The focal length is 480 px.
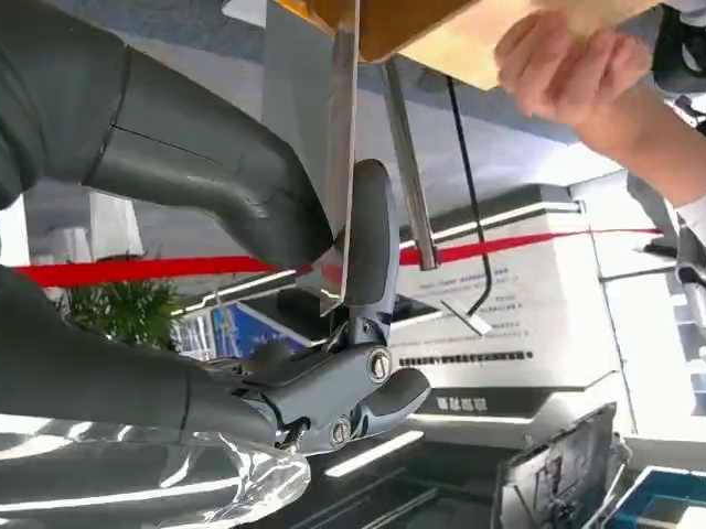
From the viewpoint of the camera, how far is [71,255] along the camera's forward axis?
129.21 inches

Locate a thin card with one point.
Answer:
(342, 132)

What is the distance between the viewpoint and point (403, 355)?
6.361m

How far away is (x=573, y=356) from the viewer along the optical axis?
5.007 meters

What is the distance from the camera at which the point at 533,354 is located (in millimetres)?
5289

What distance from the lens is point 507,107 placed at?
2.842 metres

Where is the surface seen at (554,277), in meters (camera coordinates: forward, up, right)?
(5.065, -0.133, 2.088)

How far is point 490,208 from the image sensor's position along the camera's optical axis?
5348 millimetres

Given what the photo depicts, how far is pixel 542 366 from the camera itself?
524.0 centimetres

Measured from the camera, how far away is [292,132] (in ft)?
4.157
